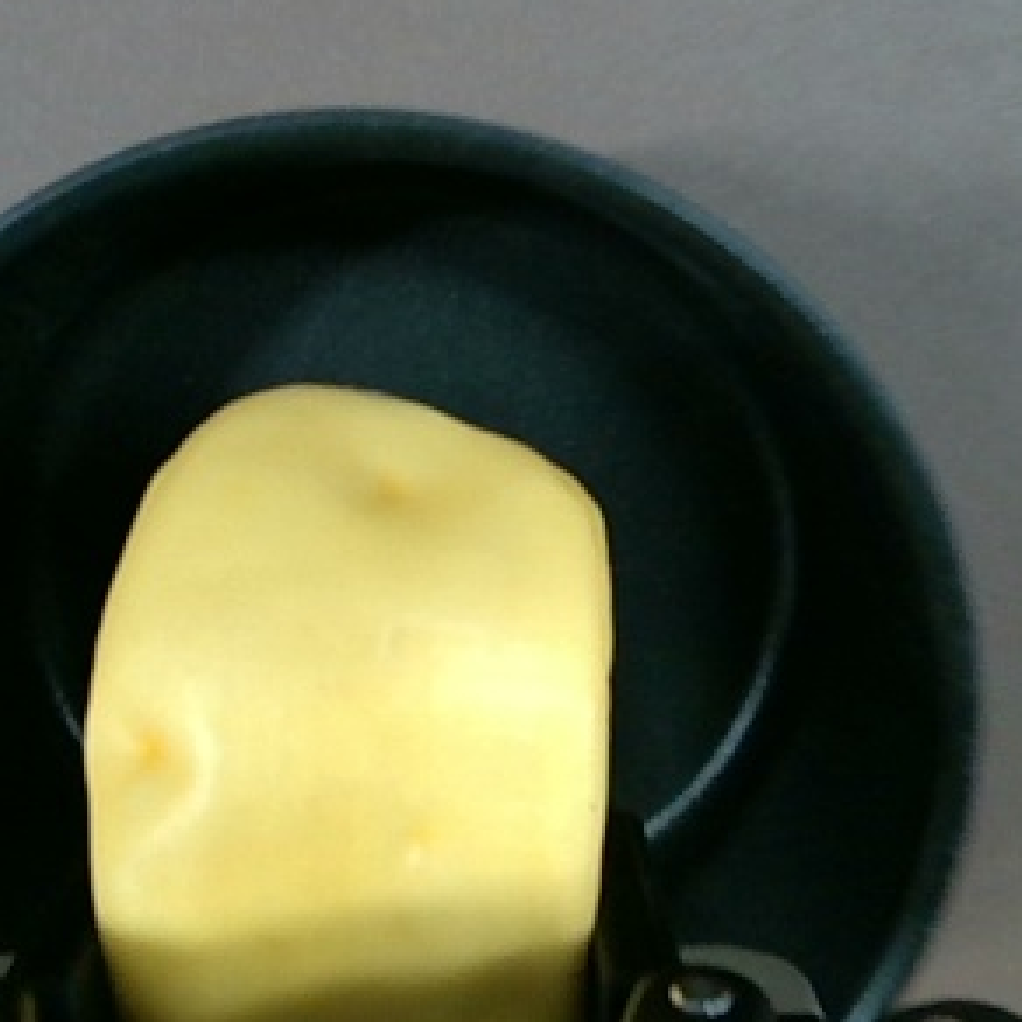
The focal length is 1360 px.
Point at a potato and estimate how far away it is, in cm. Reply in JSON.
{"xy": [351, 680], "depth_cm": 12.9}
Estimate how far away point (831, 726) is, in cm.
24.5
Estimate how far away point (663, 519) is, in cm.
26.3
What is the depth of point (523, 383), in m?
0.260
